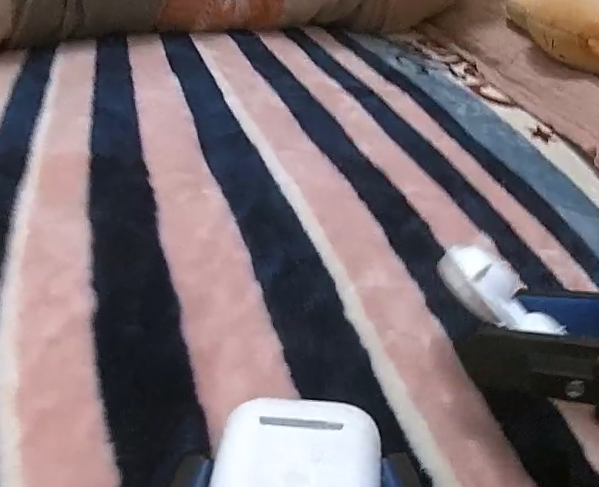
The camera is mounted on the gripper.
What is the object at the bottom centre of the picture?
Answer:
An earbud charging case
Please tell me the depth of the point at pixel (598,31) as seen from the camera. Use cm. Tell me briefly.
Answer:
Its depth is about 40.3 centimeters.
Tell me the distance between the camera and the striped blanket at pixel (66,285). Use cm. Tell me briefly.
Answer:
It's 17.3 centimeters away.
Does the camera see the spot at pixel (329,172) at a greater distance than the spot at pixel (503,480)? Yes or no?
Answer:
yes
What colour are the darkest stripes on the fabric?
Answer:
The darkest stripes are navy blue.
Please report the distance between the lens and the spot at pixel (204,100). Use cm. Tell me briefly.
Answer:
Somewhere near 33.2 centimeters.
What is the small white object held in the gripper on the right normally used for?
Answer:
Listening to audio
